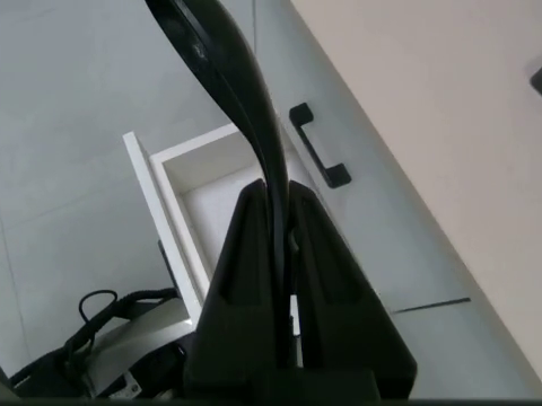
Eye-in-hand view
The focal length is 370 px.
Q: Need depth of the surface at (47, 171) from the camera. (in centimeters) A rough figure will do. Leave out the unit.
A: 108
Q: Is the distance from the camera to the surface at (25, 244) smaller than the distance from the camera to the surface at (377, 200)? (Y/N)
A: N
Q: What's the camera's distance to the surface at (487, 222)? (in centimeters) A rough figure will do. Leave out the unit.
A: 23
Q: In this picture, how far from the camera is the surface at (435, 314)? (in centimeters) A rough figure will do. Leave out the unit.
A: 32
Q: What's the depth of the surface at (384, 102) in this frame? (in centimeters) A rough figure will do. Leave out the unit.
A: 26
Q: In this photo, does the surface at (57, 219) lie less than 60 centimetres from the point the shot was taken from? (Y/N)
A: N
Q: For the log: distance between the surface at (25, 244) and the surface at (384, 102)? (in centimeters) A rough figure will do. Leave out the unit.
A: 110
